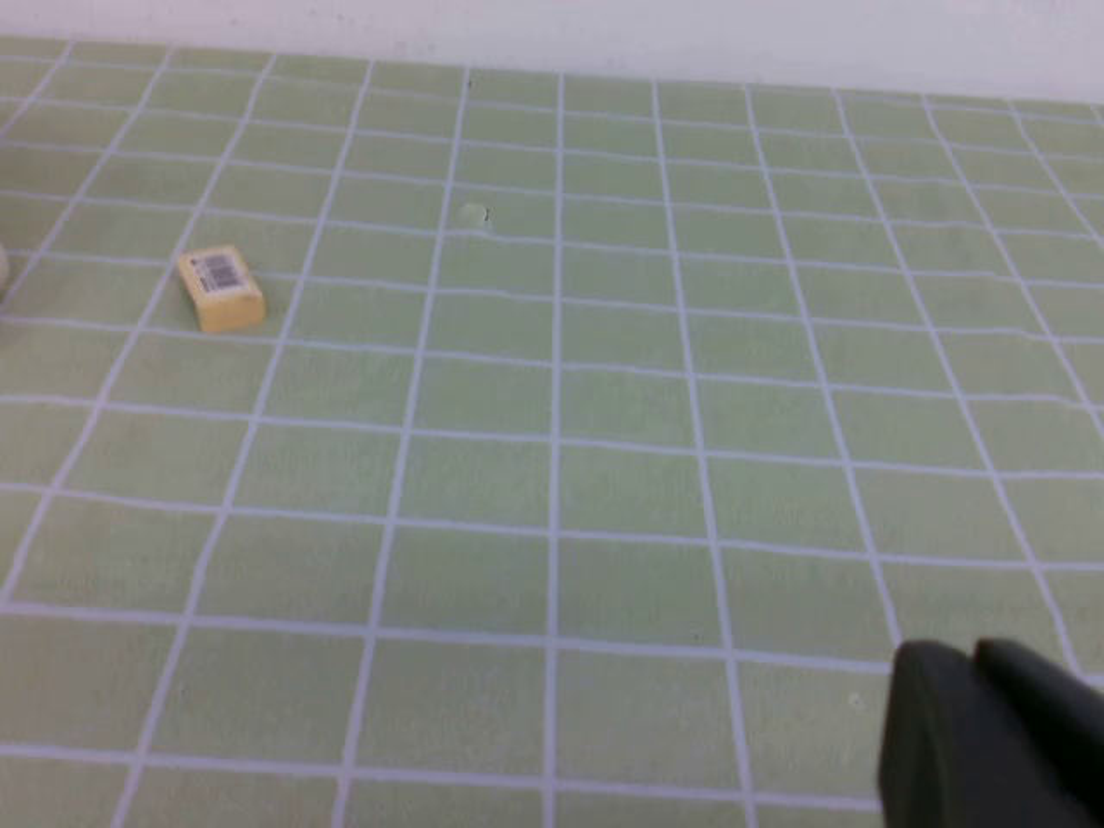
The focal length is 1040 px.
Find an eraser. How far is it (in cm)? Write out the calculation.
Location: (228, 301)
Edges: (191, 299), (251, 277)
Span in pixels = √((251 - 191)² + (299 - 277)²) = 64 px
Physical span ≈ 2.2 cm
Distance = focal length · physical span / span in pixels = 1040 · 2.2 / 64 = 35.8 cm
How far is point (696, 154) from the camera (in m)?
0.513
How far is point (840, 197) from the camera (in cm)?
49.7
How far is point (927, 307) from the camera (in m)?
0.437
